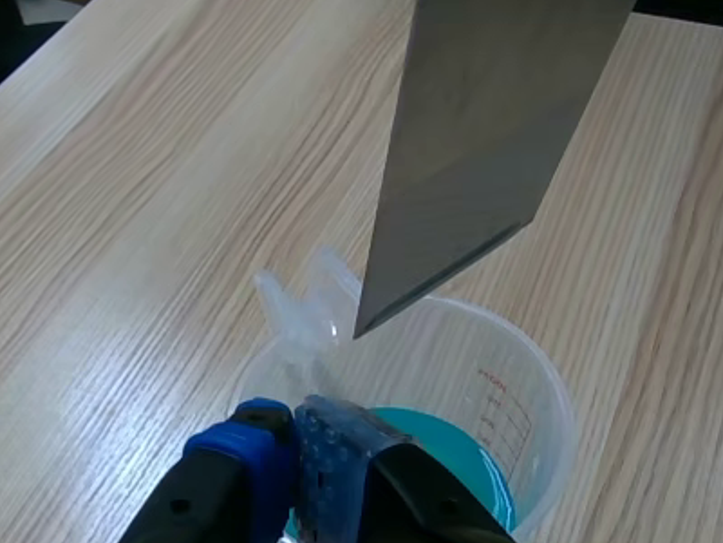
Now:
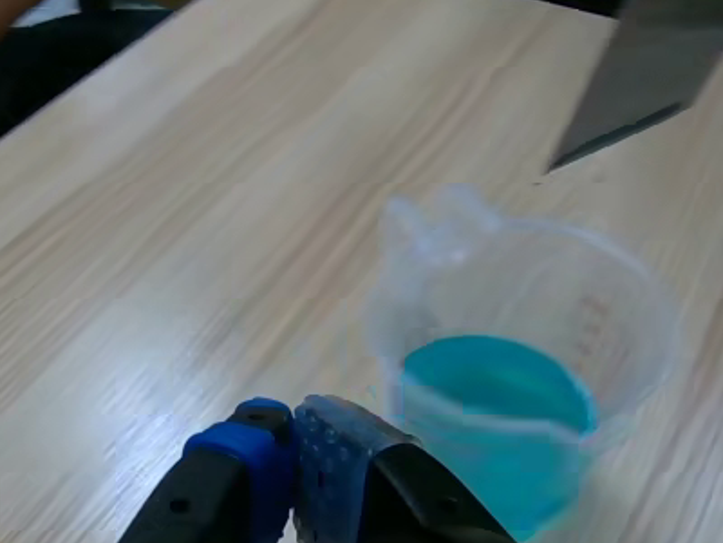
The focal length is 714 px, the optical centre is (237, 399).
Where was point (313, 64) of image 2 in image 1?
[197, 82]
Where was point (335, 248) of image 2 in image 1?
[229, 301]
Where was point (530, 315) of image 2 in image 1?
[428, 385]
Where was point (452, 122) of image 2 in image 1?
[349, 134]
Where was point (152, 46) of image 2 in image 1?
[23, 81]
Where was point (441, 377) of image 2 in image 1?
hidden
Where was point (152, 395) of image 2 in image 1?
[37, 503]
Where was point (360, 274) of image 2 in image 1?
[257, 329]
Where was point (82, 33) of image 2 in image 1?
out of view
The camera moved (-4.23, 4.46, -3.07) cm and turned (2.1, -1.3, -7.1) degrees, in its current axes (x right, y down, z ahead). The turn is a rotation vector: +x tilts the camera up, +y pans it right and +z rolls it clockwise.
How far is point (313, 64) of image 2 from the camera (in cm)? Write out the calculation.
Match in image 1: (197, 82)
Lens distortion: small
Corrected for the turn = (197, 82) rotated by (-2.1, 1.3, 7.1) degrees = (251, 111)
Disparity in x = 251 - 313 = -62 px
Pixels from centre = 251 - 237 = 14 px
Depth = (focal length * move right - pixels from centre * move ahead) / disparity = (714 * (-4.23) - 14 * (-3.07)) / (-62) = (-3020.22 - (-42.98)) / (-62) = -2977.24 / (-62) = 48.0 cm
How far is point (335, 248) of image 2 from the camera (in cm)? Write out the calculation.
Match in image 1: (229, 301)
Lens distortion: small
Corrected for the turn = (229, 301) rotated by (-2.1, 1.3, 7.1) degrees = (256, 328)
Disparity in y = 328 - 248 = 80 px
Pixels from centre = 328 - 399 = -71 px
Depth = (focal length * move down - pixels from centre * move ahead) / disparity = (714 * 4.46 - (-71) * (-3.07)) / 80 = (3184.44 - 217.97) / 80 = 2966.47 / 80 = 37.1 cm
